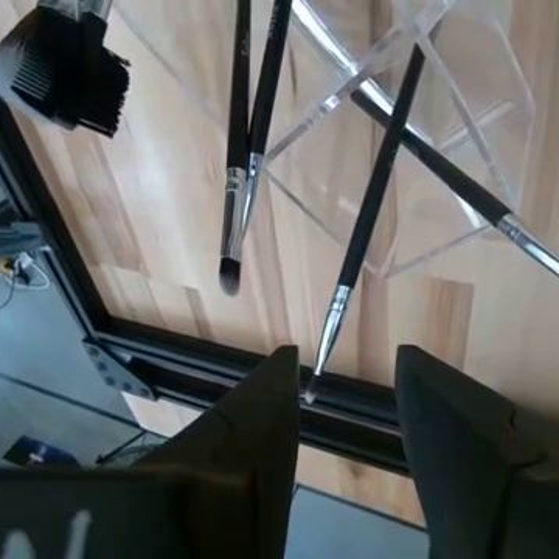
> How far must the jaws travel forward to reach the level of the thin brush handle at (x=274, y=55)?
7.9 cm
> What planar move lines the claw up with the thin brush handle at (x=274, y=55), no forward motion?
2.0 cm left, 7.0 cm up
